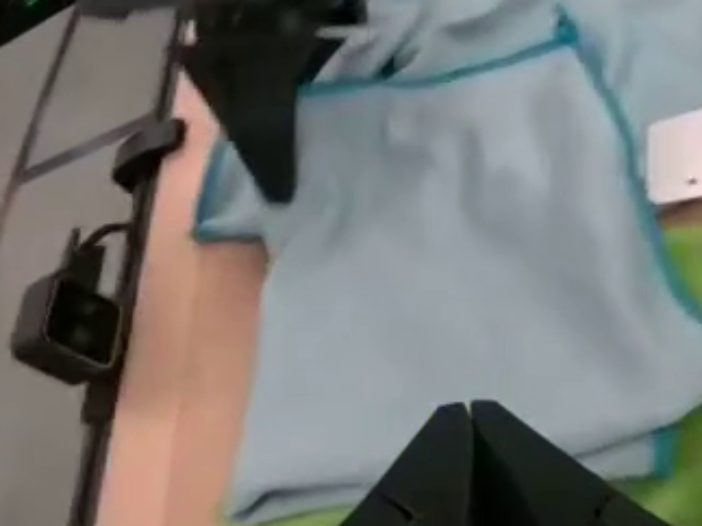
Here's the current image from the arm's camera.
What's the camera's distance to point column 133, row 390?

378 millimeters

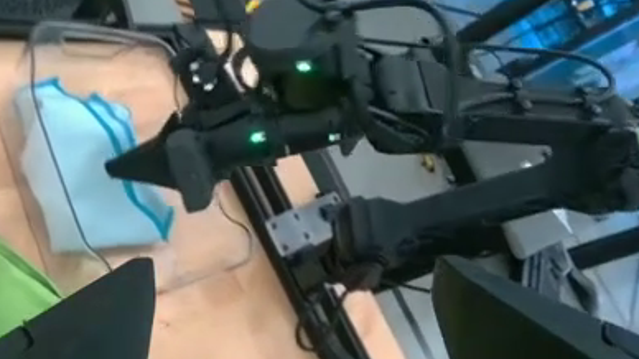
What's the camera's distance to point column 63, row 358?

62 millimeters

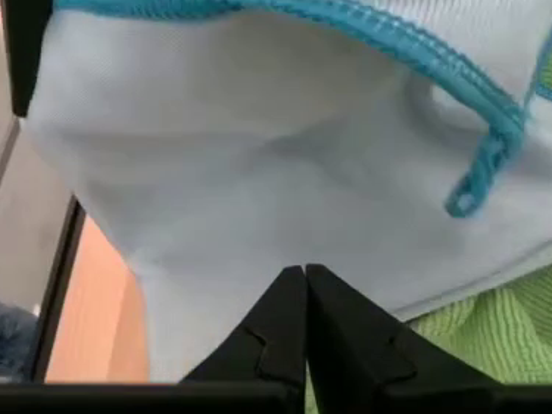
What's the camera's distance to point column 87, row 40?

126 millimeters

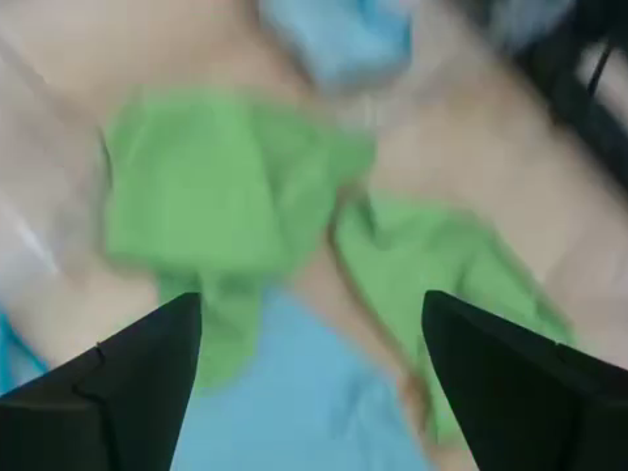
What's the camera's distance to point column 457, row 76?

502 millimeters

